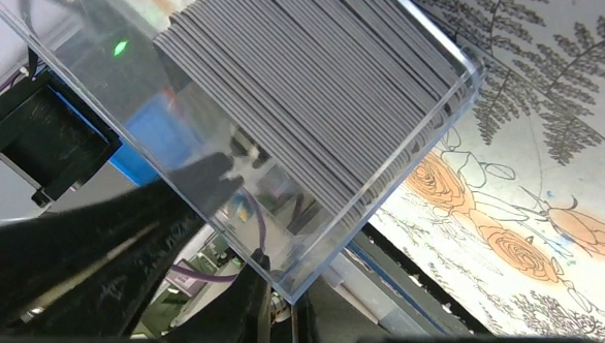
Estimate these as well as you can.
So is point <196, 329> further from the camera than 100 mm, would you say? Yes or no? no
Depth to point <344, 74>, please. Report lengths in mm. 92
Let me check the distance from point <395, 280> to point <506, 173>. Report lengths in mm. 231
